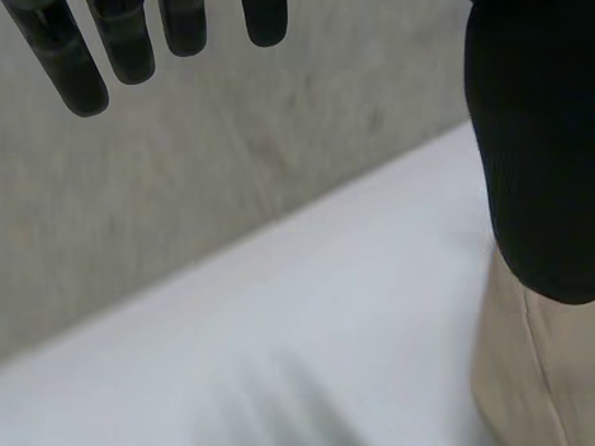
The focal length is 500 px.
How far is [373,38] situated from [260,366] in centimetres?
54.1

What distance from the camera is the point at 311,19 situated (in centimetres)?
70.6

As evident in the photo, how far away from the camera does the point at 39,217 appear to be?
63.5 centimetres

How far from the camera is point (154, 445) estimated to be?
36.2 cm

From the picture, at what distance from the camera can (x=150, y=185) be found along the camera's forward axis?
2.215 ft

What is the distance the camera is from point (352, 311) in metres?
0.42

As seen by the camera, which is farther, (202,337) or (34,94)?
(34,94)

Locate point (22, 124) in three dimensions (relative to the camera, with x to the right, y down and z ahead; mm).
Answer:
(-346, -124, 607)

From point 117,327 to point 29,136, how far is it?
10.50 inches

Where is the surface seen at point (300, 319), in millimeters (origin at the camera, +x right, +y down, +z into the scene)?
(2, 86, 443)

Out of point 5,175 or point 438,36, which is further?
point 438,36

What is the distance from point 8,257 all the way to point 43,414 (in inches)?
9.72

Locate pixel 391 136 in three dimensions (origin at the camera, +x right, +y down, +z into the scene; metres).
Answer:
(0.147, -0.136, 0.786)

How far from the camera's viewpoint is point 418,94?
2.581 ft

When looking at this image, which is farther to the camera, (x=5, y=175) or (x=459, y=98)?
(x=459, y=98)

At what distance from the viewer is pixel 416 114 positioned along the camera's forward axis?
793 mm

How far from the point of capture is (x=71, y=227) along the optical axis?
0.65 m

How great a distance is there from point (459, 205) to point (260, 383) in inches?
11.13

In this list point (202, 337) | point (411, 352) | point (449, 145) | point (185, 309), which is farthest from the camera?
point (449, 145)

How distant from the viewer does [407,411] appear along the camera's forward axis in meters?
0.30

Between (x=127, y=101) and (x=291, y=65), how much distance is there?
234 mm

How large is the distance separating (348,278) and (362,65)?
0.40 metres

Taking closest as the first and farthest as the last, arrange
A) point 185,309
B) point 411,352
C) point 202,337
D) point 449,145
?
point 411,352 → point 202,337 → point 185,309 → point 449,145
